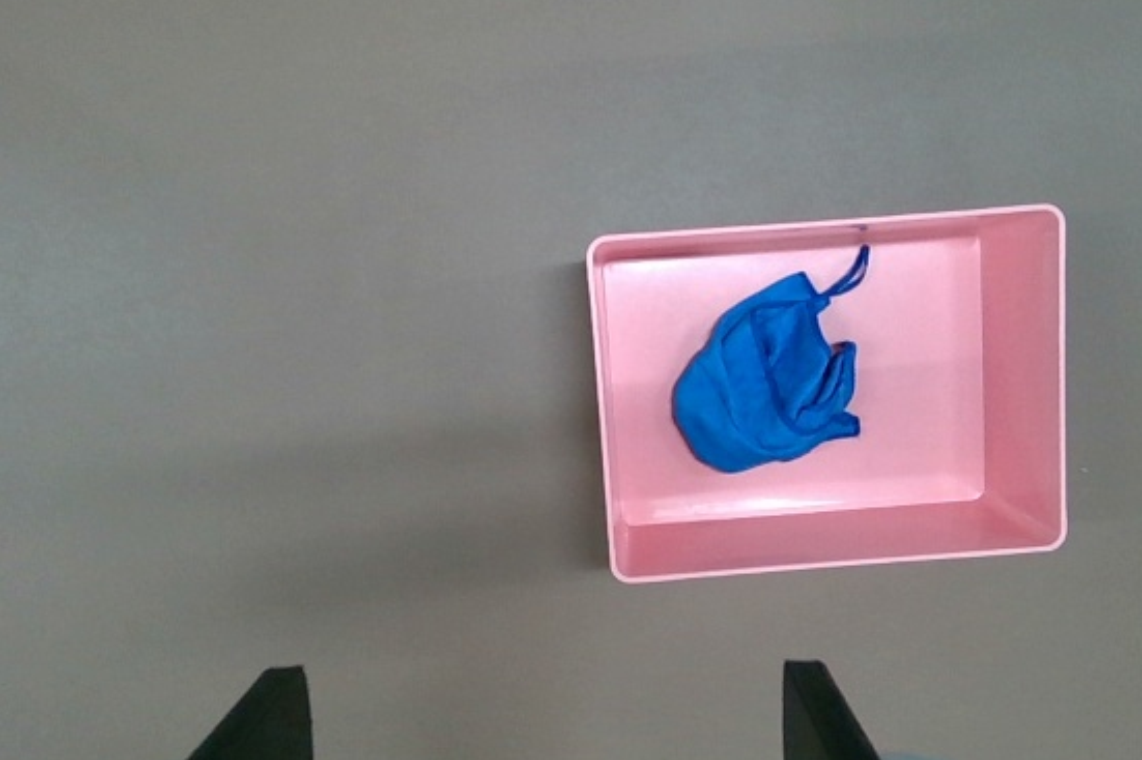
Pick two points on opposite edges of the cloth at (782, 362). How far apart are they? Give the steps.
True span ≈ 12.4 cm
Opposite edges: (756, 295), (815, 446)
Span in the image = √((815 − 756)² + (446 − 295)²) = 162 px
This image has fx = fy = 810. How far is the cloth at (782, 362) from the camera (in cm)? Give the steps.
Distance = focal length × true span ÷ span in the image = 810 × 12.4 ÷ 162 = 62.0 cm
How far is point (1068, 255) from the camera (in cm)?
62.6
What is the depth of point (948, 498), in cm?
65.1
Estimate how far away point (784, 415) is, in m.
0.612
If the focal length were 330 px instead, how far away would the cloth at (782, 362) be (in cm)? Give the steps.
Distance = focal length × true span ÷ span in the image = 330 × 12.4 ÷ 162 = 25.3 cm
